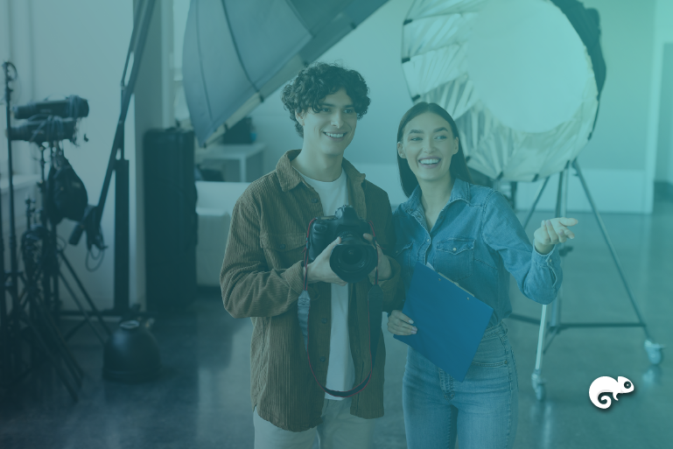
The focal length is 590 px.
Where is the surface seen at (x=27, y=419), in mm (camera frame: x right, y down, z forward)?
(-1272, 803, 2424)

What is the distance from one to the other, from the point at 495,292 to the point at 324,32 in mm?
1516

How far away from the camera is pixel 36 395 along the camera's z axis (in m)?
2.64

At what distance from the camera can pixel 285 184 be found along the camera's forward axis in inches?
46.7

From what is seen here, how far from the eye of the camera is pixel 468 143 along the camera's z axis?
2.23 metres

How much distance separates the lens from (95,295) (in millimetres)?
3664

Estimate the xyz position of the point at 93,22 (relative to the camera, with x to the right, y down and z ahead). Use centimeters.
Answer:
(-141, -118, 342)

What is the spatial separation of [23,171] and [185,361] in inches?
62.7

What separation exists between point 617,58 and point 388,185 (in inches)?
133

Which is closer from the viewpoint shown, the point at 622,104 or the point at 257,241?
the point at 257,241

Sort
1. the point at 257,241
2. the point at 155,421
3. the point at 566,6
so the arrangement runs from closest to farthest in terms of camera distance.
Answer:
the point at 257,241, the point at 566,6, the point at 155,421

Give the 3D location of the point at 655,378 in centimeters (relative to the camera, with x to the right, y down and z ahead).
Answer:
(161, 78, 297)

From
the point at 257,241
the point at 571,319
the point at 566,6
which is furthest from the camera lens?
the point at 571,319

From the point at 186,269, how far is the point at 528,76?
252 centimetres

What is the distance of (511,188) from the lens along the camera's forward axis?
15.9ft

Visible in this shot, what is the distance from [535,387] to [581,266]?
278 centimetres

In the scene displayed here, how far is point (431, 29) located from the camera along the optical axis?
83.2 inches

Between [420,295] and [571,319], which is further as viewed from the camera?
[571,319]

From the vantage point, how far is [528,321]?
312 cm

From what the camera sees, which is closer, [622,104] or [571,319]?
[571,319]

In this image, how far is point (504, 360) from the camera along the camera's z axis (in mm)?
1263

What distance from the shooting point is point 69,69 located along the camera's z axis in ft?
11.3

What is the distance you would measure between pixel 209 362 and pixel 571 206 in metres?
6.14
